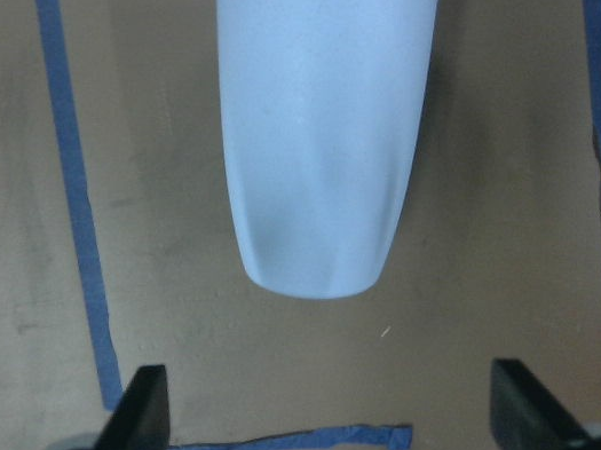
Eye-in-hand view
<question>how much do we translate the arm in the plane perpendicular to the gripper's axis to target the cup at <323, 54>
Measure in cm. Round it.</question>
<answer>Move the gripper 0 cm to the left and 10 cm up.</answer>
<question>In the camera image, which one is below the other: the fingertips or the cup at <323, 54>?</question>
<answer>The fingertips appear below the cup at <323, 54> in the camera image.</answer>
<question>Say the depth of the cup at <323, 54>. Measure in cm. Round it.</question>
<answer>16 cm.</answer>
